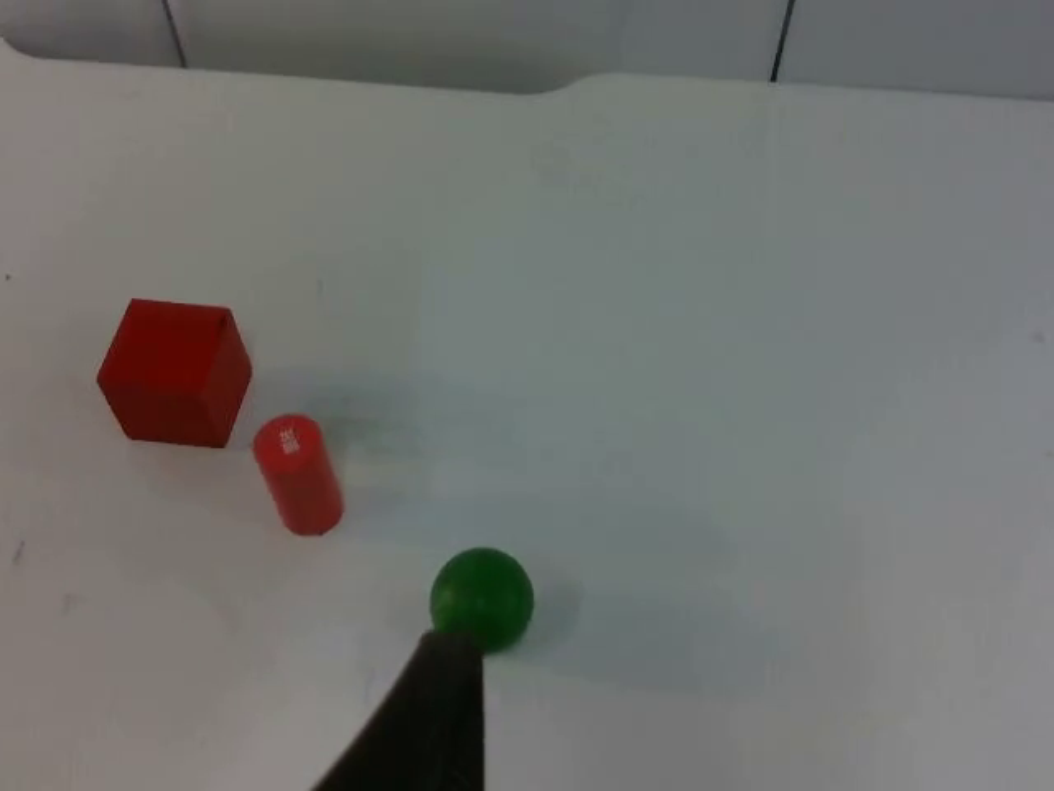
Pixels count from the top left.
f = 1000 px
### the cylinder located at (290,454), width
1.0 in

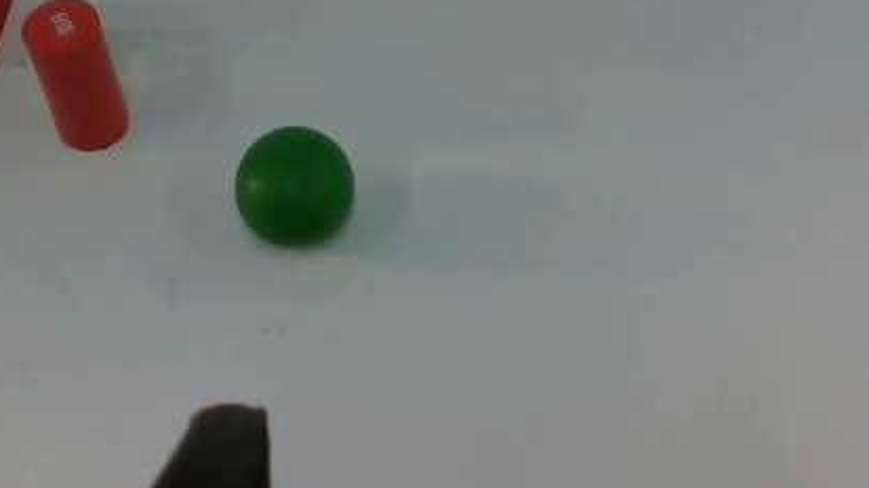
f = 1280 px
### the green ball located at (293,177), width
1.6 in

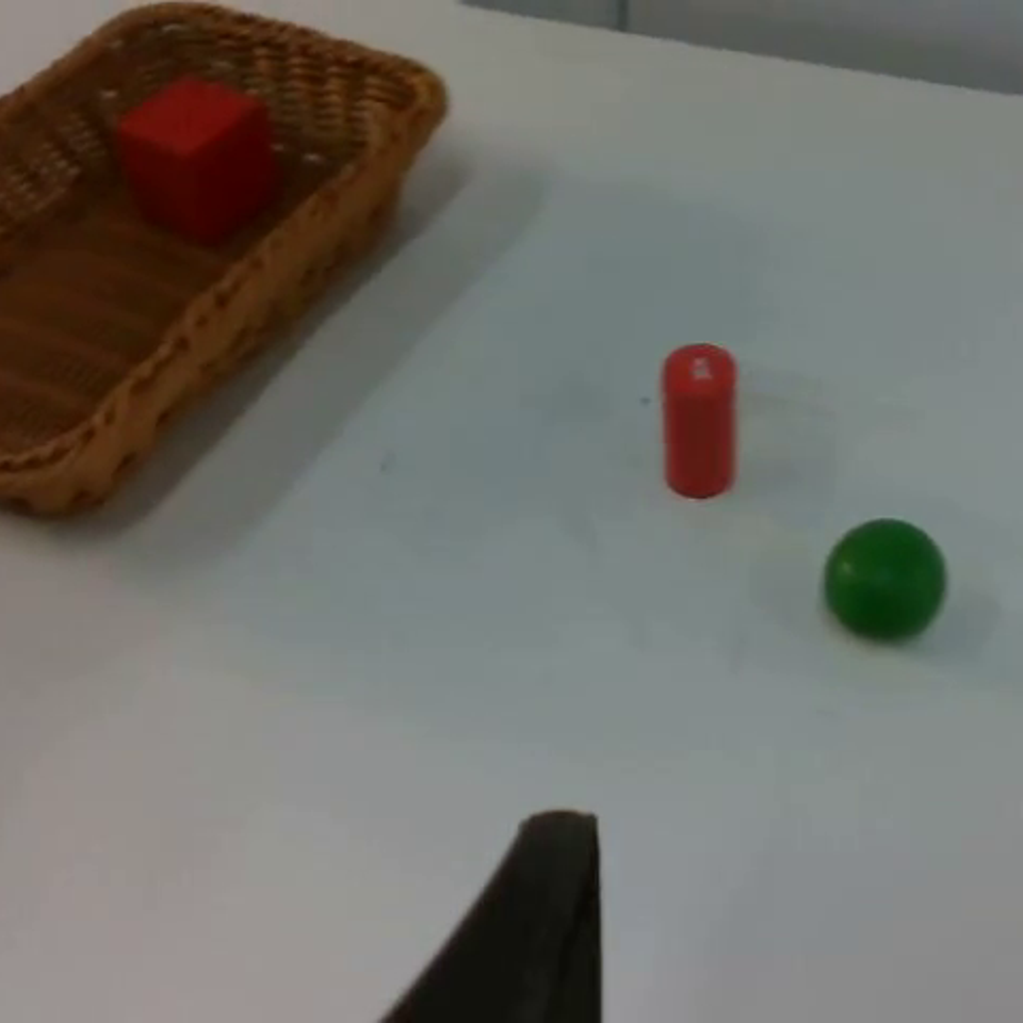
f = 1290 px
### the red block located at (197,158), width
2.9 in

